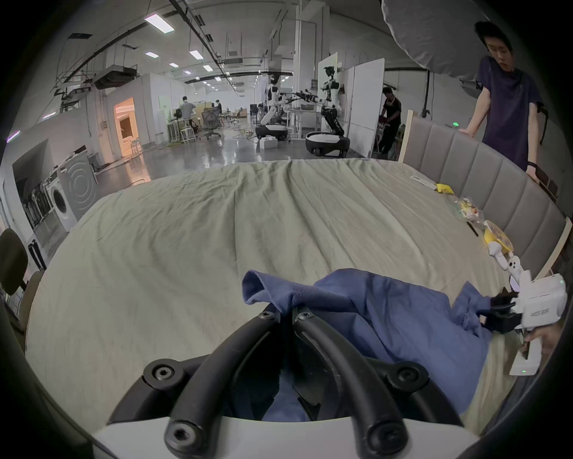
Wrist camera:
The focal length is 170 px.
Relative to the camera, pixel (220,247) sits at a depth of 327 millimetres.
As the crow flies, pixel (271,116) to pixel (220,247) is 3799 millimetres.
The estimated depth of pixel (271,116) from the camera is 3165 millimetres.
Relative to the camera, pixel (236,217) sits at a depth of 409 millimetres.
